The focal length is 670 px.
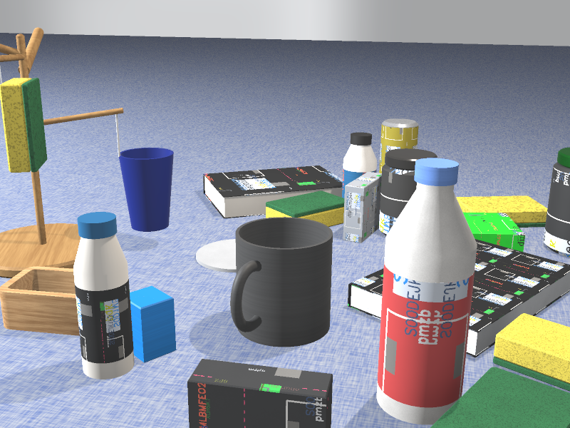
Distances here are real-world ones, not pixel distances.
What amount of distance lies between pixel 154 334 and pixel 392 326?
213 millimetres

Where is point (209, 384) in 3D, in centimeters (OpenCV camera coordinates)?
(-4.8, 10.8, 42.3)

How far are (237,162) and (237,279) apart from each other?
2.424ft

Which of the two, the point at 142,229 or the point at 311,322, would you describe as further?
the point at 142,229

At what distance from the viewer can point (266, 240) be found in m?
0.67

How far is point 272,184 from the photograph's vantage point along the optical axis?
40.14 inches

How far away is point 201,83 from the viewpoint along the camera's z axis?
98.33 inches

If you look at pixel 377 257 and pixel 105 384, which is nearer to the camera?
pixel 105 384

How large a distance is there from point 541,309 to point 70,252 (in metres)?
0.53

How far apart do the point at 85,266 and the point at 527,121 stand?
1.49 meters

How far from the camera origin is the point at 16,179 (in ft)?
3.81

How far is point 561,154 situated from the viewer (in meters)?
0.82

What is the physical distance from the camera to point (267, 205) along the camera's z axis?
93.2 cm

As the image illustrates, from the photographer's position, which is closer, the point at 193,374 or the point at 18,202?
the point at 193,374

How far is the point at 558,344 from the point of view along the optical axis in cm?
56.1

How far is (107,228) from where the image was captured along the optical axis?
528 millimetres

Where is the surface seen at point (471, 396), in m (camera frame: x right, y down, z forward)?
(0.132, 0.129, 0.473)
